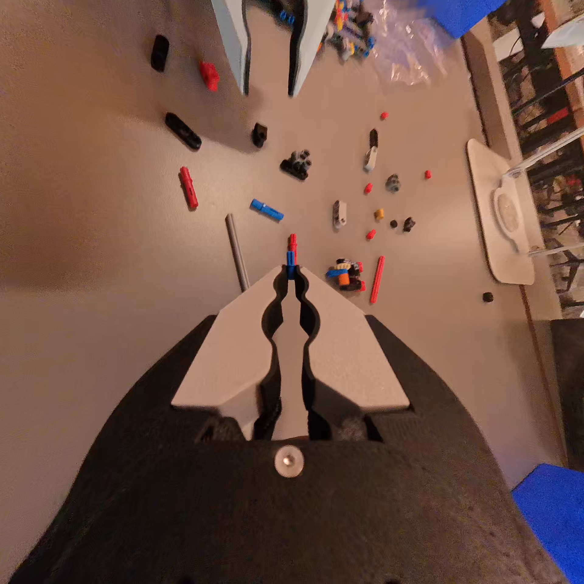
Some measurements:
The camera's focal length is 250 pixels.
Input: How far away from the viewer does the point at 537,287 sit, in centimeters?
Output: Roughly 43.0 centimeters.
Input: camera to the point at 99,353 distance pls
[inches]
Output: Roughly 4.6 inches from the viewpoint.
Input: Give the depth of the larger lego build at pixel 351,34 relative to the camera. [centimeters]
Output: The depth is 24.9 centimeters.
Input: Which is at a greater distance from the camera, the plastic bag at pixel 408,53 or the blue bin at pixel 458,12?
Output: The blue bin sits farther back.
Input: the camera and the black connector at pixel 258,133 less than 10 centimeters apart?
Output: Nope.
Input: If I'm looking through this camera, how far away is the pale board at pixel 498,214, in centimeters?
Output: Its depth is about 37.4 centimeters.
